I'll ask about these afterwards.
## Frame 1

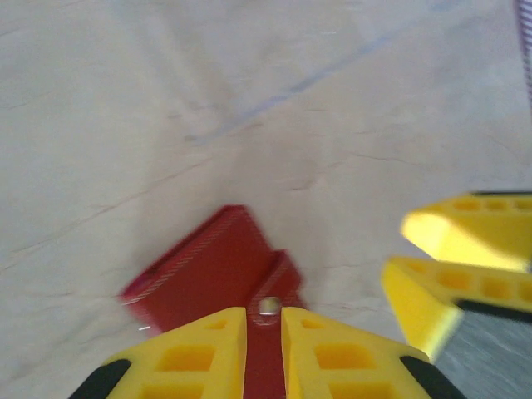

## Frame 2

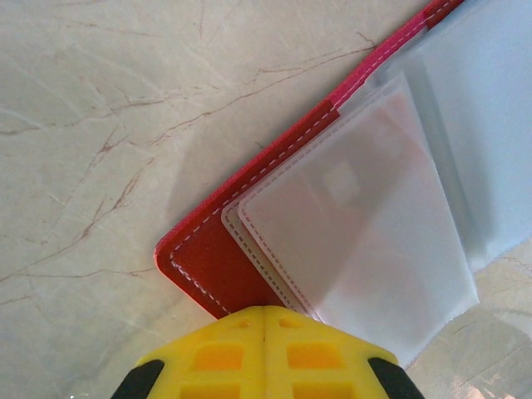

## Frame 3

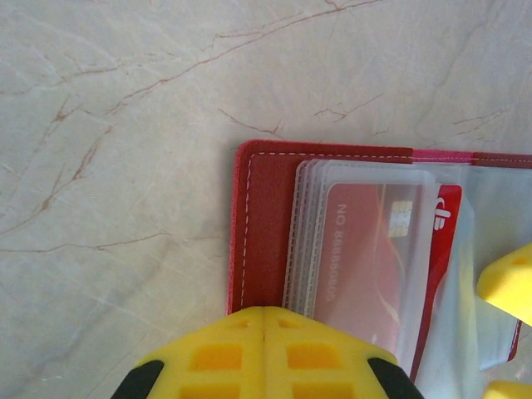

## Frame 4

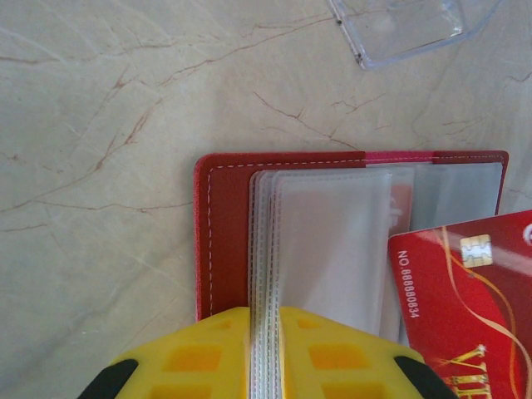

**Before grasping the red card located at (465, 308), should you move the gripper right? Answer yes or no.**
Yes

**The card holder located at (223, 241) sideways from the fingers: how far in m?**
left by 0.011

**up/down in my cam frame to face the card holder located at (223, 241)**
up

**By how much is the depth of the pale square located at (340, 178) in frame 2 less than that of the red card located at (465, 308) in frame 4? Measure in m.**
0.020

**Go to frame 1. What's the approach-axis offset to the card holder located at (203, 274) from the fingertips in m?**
0.059

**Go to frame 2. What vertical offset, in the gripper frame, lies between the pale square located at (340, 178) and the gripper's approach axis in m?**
up by 0.041

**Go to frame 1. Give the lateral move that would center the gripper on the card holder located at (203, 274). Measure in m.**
left by 0.028

